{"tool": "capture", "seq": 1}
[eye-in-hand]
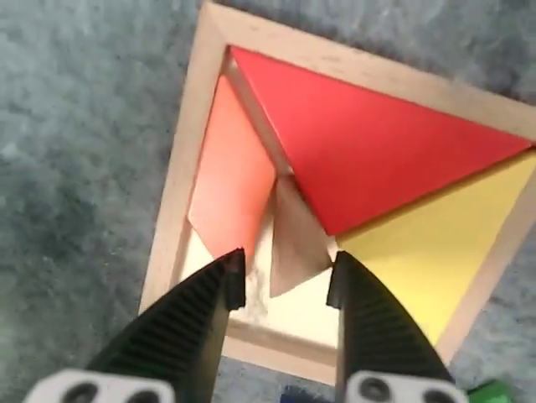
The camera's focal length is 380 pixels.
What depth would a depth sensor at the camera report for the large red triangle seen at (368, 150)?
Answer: ~4.7 inches
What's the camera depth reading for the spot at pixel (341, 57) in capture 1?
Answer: ~4.3 inches
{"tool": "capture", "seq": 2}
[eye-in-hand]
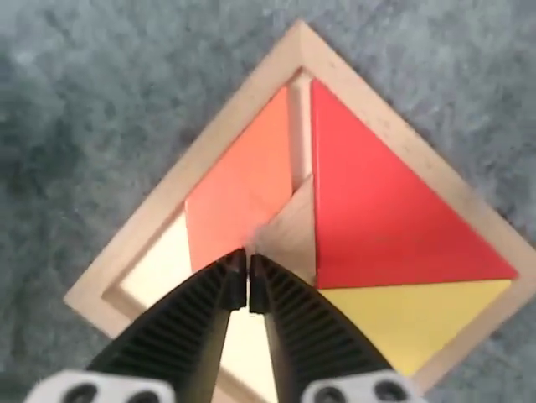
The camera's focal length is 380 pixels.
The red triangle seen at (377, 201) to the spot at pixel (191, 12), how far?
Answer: ~3.3 inches
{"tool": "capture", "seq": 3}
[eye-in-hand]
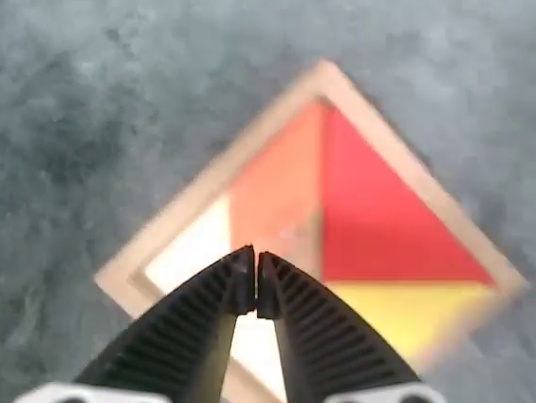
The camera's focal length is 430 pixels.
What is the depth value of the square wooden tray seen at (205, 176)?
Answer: ~6.6 inches
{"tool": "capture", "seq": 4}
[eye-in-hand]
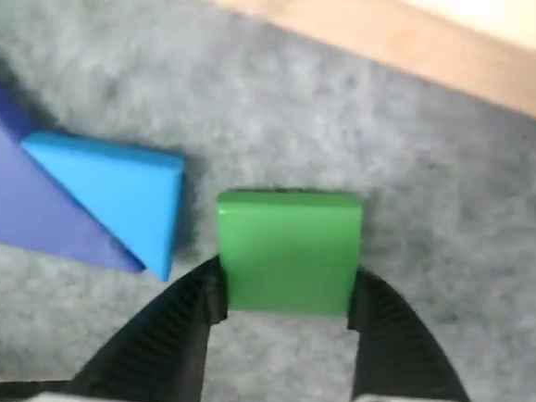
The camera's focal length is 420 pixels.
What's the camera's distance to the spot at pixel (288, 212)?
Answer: ~3.8 inches
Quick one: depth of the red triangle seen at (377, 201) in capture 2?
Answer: ~4.9 inches
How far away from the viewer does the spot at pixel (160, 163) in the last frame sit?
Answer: ~3.8 inches
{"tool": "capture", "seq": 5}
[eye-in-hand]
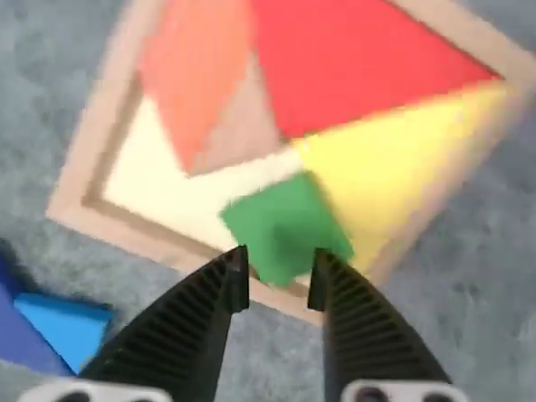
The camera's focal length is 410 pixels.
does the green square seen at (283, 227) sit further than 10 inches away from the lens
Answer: No
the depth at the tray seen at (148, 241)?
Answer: ~5.8 inches
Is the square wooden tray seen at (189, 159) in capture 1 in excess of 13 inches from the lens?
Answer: No
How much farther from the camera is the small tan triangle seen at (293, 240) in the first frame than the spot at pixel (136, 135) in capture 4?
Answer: 0.8 inches
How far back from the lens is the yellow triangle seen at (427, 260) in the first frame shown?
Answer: ~5.2 inches
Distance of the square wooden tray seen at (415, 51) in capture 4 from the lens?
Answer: ~3.1 inches
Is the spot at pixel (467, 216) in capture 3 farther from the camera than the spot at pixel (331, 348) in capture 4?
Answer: Yes
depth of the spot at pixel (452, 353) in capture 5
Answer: ~7.3 inches
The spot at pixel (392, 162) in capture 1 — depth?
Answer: ~4.7 inches
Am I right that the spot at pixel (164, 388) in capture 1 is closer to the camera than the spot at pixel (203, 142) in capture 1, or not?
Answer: Yes
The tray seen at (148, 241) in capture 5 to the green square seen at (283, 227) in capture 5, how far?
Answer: ~1.9 inches
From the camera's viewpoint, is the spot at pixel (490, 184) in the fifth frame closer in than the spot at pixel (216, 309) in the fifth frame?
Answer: No
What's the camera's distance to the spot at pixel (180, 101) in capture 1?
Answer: ~5.0 inches
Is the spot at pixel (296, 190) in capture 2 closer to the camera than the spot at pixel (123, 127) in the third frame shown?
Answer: Yes
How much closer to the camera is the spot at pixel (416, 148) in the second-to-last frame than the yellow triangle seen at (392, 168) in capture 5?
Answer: 1.7 inches
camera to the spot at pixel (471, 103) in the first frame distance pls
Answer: ~4.4 inches
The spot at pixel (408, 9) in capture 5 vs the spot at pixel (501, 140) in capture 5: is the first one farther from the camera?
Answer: No
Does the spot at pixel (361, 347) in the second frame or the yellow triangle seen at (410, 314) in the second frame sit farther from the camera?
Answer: The yellow triangle seen at (410, 314) in the second frame
